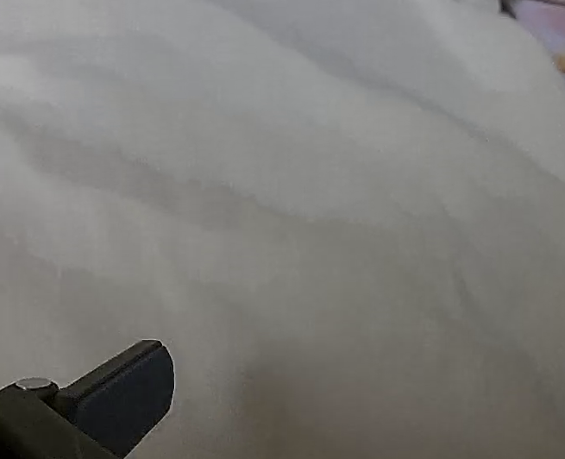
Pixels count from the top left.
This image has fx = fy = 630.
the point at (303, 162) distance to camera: 9.3 inches.
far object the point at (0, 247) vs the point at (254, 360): The point at (0, 247).
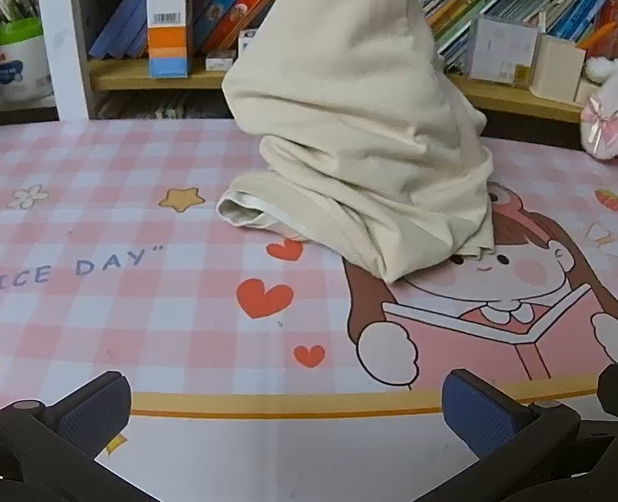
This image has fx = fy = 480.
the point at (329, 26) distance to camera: 11.6 inches.
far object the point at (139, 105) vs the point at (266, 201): The point at (139, 105).
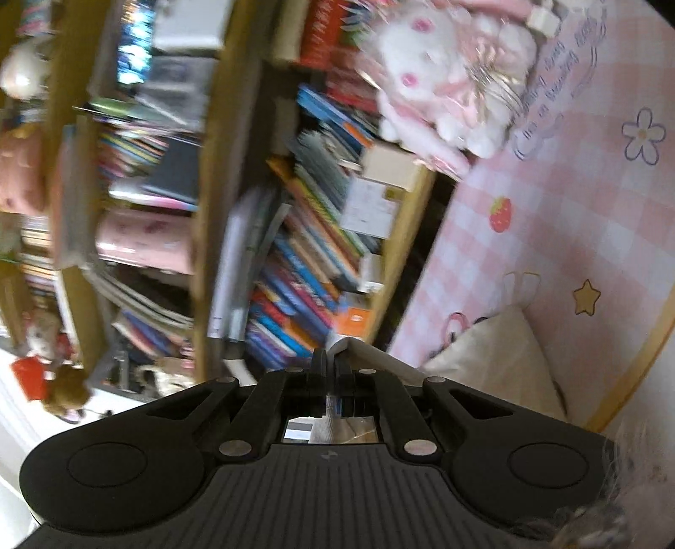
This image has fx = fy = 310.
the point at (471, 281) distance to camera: 13.1 inches.
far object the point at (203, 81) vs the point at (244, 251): The point at (244, 251).
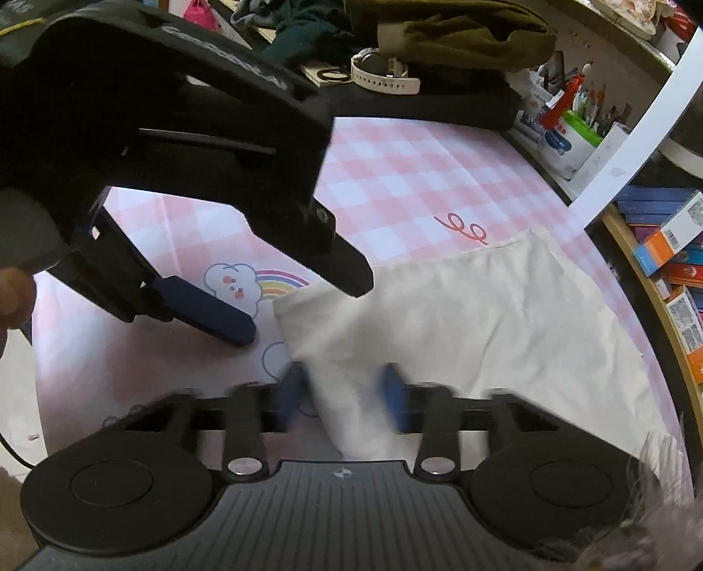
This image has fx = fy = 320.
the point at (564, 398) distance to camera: 7.9 inches.
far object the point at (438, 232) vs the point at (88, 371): The point at (438, 232).
